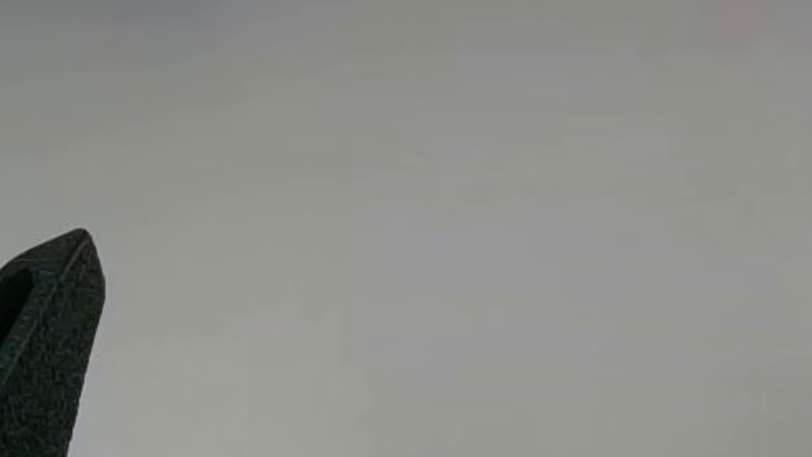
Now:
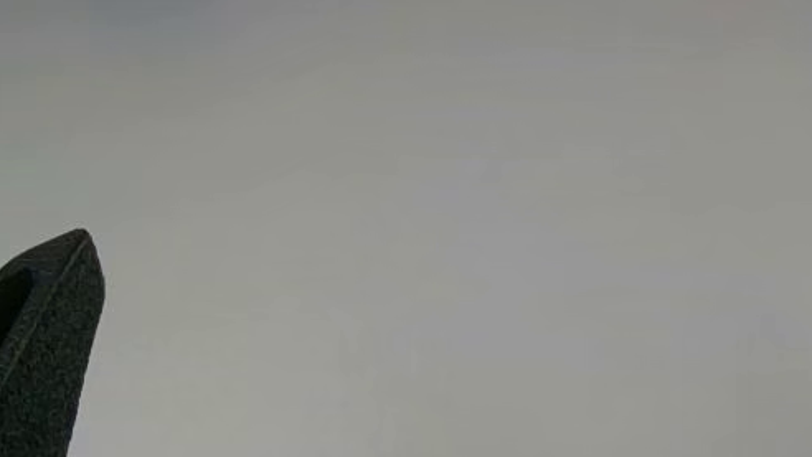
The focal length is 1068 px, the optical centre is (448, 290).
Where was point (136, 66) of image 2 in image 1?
[137, 68]
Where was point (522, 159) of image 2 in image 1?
[521, 159]
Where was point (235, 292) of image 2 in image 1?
[235, 292]
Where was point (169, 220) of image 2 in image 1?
[170, 220]
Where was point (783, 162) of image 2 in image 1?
[781, 163]
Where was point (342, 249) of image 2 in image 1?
[342, 249]
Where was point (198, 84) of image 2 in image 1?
[199, 86]
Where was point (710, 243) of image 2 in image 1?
[708, 243]
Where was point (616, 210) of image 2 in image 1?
[615, 210]
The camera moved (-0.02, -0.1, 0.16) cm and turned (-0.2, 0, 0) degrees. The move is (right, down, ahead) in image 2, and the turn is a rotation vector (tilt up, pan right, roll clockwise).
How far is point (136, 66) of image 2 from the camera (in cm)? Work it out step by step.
Same point in image 1: (137, 68)
Lens distortion: small
Corrected for the turn = (137, 68) rotated by (0.2, 0, 0) degrees = (137, 64)
Shift in y = 64 - 66 = -2 px, too small to triangulate
Depth ≈ 43.6 cm
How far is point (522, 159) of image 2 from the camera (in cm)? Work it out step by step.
Same point in image 1: (521, 159)
Lens distortion: small
Corrected for the turn = (521, 159) rotated by (0.2, 0, 0) degrees = (521, 155)
Shift in y = 155 - 159 = -4 px, too small to triangulate
Depth ≈ 37.1 cm
